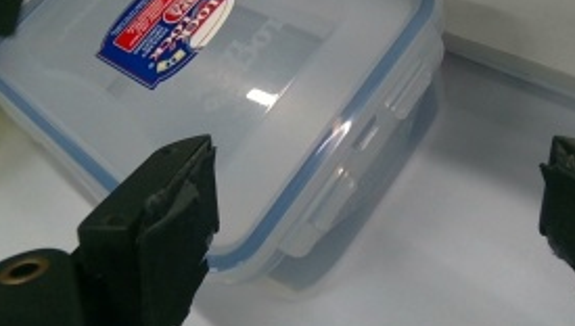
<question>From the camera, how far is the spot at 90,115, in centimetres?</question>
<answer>Around 18 centimetres</answer>
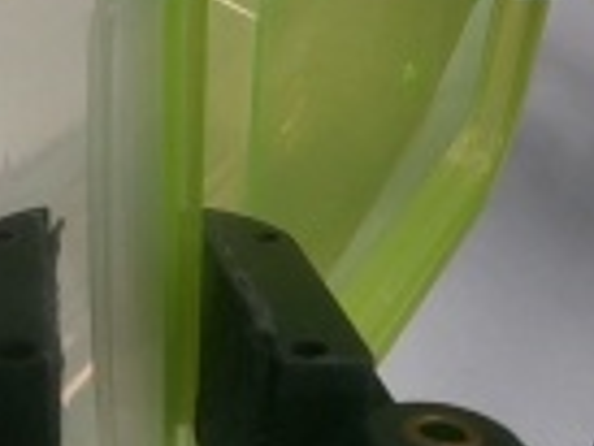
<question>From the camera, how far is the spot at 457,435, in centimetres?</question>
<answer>Around 8 centimetres</answer>
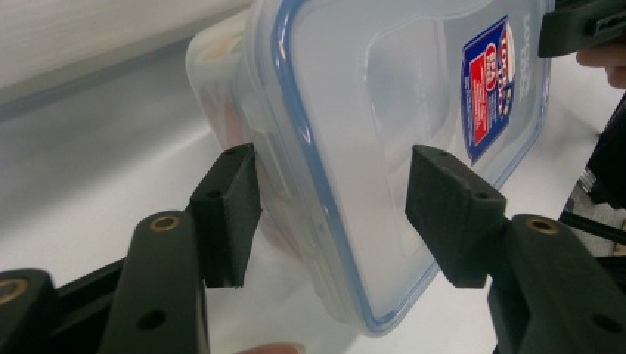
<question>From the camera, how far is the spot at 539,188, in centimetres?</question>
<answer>Around 28 centimetres</answer>
